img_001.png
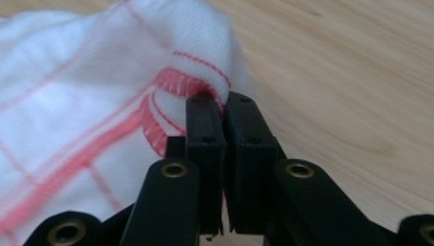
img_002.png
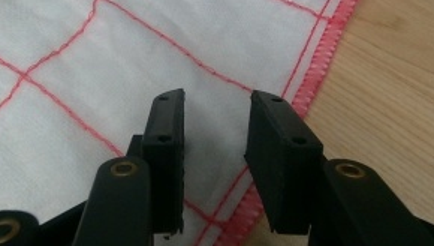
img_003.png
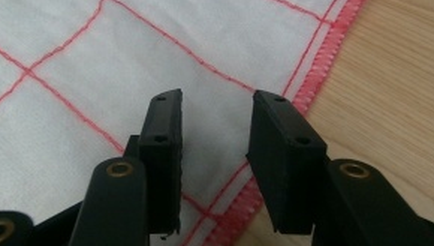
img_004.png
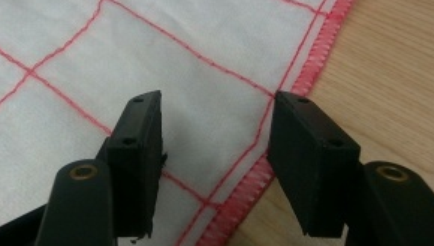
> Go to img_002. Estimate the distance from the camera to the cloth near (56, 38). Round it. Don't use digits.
Five inches
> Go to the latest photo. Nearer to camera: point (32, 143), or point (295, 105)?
Point (295, 105)
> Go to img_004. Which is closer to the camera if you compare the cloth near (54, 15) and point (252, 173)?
Point (252, 173)
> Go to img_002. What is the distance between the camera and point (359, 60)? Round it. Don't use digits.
Five inches
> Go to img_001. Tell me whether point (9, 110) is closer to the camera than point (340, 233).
Nope
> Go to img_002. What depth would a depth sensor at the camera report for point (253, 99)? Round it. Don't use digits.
Four inches
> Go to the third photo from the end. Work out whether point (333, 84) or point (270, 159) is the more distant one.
Point (333, 84)
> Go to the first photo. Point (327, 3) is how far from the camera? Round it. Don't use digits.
Nine inches
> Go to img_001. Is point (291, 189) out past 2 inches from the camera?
Yep
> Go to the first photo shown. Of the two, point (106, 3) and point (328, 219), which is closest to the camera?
Point (328, 219)
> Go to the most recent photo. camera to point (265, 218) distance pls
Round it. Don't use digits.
Four inches
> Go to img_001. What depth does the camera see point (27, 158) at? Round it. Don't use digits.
Six inches
